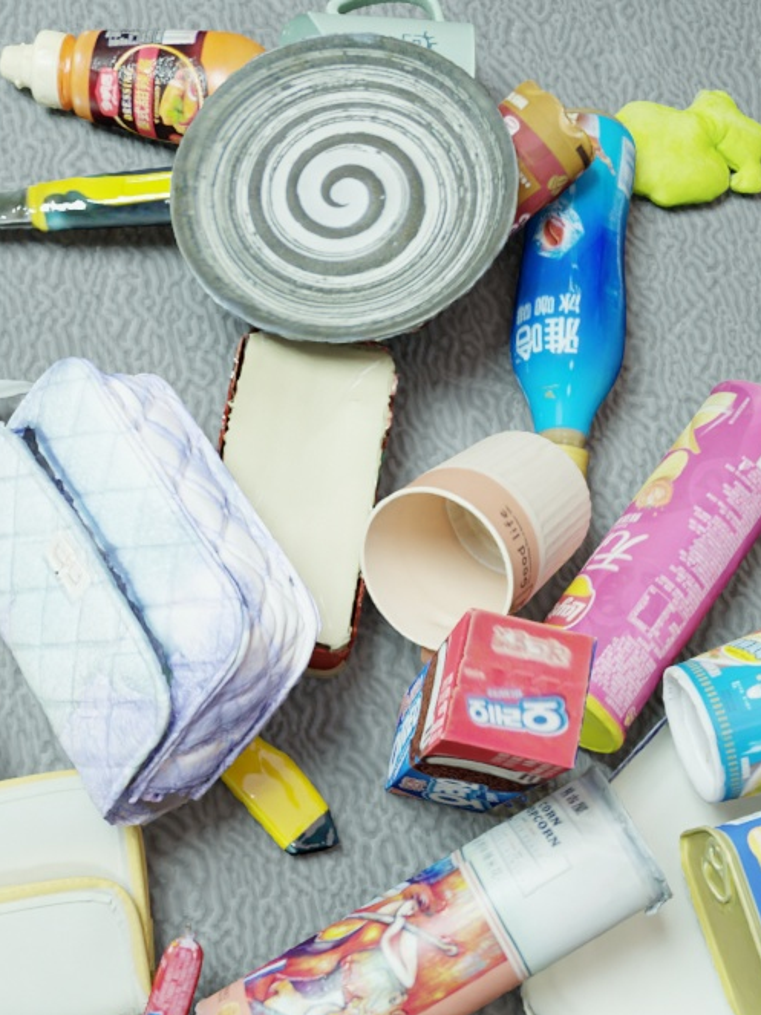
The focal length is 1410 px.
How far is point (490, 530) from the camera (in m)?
0.67
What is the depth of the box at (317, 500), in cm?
71.8
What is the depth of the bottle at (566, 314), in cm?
79.0
